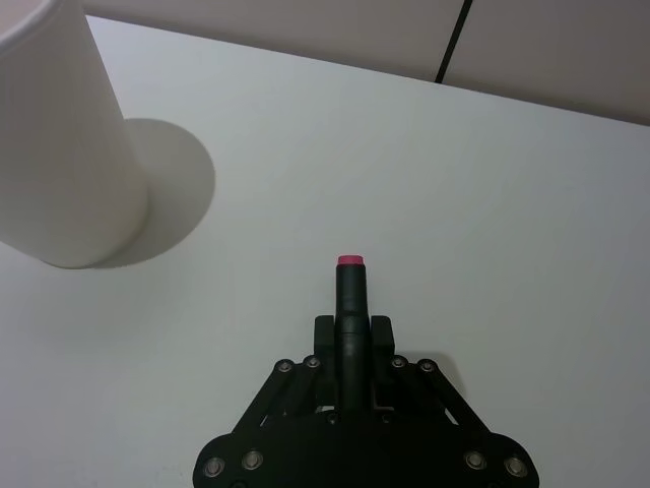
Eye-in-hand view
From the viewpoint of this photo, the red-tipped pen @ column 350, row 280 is 0.170 meters away.
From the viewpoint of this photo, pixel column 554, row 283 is 0.200 meters away.
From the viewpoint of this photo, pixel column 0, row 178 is 0.118 meters away.
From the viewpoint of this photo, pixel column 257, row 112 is 0.237 meters away.
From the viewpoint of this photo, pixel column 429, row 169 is 0.226 meters away.
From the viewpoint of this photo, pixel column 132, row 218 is 0.183 meters away.
